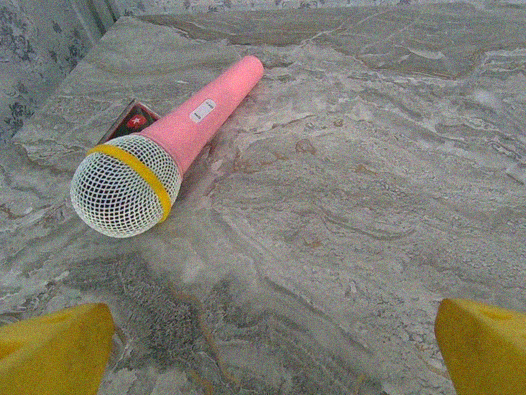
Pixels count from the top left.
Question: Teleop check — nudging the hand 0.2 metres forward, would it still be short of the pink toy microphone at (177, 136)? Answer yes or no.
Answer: no

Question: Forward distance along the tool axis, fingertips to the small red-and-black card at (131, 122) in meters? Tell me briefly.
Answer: About 0.173 metres, forward only.

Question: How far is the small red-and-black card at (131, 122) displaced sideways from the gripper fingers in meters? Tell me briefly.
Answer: Estimate: 0.105 metres to the left.

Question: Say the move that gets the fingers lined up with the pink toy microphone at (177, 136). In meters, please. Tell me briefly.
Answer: About 0.055 metres to the left and 0.023 metres up.

